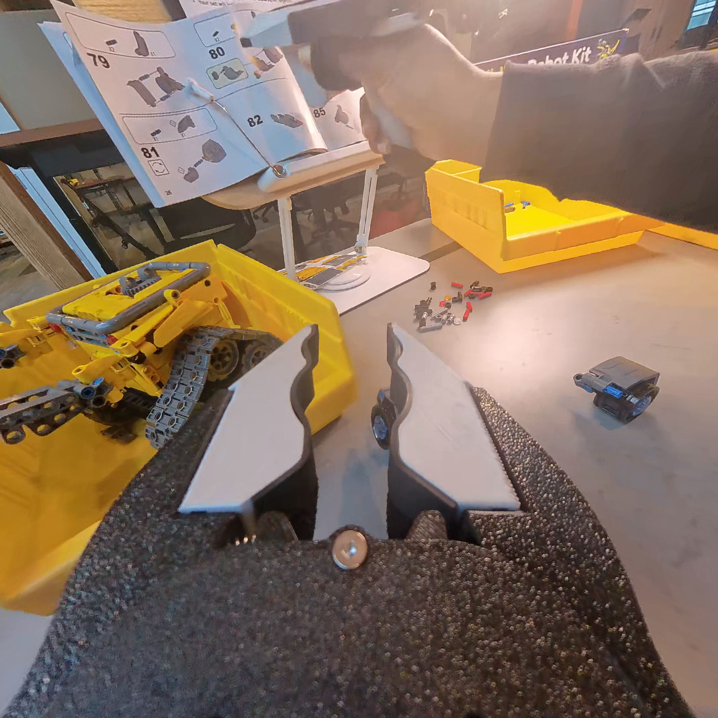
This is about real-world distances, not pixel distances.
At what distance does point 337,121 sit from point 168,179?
0.609 feet

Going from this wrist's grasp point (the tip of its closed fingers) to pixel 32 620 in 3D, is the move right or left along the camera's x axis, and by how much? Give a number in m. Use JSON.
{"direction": "left", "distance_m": 0.190}

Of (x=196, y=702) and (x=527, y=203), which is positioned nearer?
(x=196, y=702)

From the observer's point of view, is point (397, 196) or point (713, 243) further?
point (397, 196)

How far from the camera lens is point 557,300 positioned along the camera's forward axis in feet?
1.084

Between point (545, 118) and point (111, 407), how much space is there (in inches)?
16.49

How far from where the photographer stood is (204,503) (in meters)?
0.063

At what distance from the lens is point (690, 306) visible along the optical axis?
0.287 metres

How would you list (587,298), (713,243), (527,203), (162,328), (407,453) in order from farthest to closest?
(527,203) > (713,243) > (587,298) > (162,328) > (407,453)

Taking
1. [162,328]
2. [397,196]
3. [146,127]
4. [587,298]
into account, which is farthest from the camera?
[397,196]

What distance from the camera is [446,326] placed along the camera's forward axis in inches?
12.98

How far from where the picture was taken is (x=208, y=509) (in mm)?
62

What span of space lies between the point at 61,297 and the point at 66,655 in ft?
1.295

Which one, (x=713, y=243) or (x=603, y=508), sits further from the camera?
(x=713, y=243)

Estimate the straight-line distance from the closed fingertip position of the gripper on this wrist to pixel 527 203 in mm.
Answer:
600

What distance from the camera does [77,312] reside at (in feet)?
0.708

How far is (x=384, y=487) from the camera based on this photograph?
20.1cm

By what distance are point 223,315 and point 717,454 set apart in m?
0.377

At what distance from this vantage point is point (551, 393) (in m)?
0.238

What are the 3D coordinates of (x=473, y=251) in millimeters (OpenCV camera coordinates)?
(170, -160, 449)

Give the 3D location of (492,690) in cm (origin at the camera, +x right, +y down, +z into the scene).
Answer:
(1.7, 4.2, 3.8)

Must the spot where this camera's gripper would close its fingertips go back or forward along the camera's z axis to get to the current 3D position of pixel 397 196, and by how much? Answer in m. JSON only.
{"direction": "forward", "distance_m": 1.784}

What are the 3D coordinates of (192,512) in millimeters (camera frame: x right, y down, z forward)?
(-34, 31, 62)

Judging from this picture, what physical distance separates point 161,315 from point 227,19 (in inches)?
10.72

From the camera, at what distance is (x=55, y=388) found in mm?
168

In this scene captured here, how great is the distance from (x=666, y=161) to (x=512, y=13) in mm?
526

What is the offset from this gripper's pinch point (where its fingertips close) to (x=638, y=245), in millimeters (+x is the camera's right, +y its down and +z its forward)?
(364, -133, 240)
